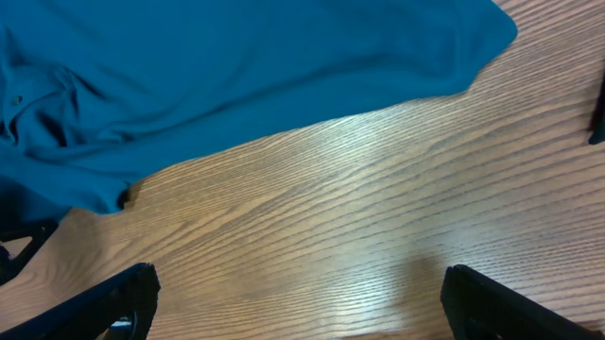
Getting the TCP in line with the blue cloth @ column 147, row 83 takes 7.3 inches left and 0.5 inches up.
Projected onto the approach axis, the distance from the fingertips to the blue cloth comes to 12.0 inches.
